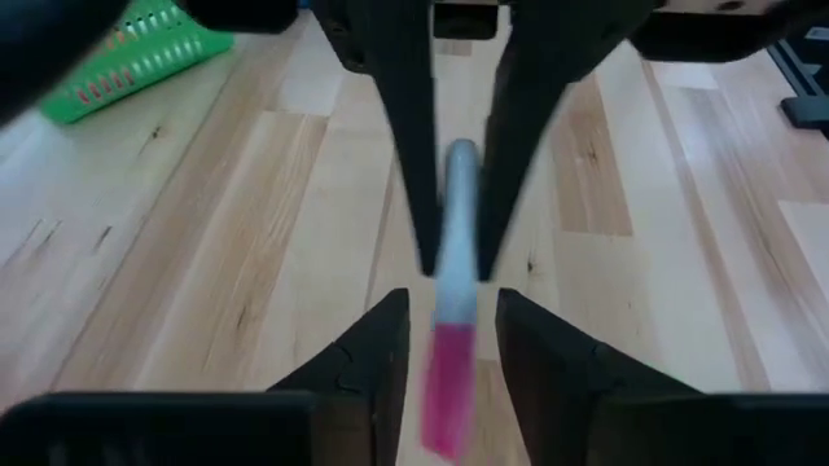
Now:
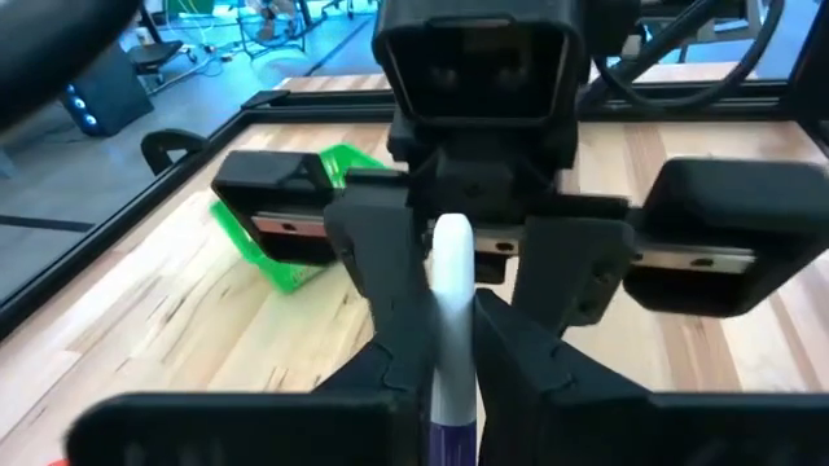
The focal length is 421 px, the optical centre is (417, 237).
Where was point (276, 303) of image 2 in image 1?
[49, 137]
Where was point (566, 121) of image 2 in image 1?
moved
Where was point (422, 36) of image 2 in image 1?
moved
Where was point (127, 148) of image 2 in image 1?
out of view
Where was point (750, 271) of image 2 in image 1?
moved
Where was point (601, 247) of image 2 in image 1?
moved
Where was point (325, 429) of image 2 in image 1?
on the gripper
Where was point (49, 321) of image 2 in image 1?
out of view
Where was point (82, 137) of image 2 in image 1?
out of view
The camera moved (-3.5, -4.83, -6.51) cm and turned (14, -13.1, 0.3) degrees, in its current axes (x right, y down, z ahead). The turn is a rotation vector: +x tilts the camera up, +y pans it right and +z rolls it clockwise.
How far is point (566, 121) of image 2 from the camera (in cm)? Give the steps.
Same point in image 1: it moved, so can't triangulate
Estimated depth ≈ 12.7 cm
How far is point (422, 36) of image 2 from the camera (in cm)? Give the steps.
Same point in image 1: it moved, so can't triangulate
Estimated depth ≈ 10.2 cm
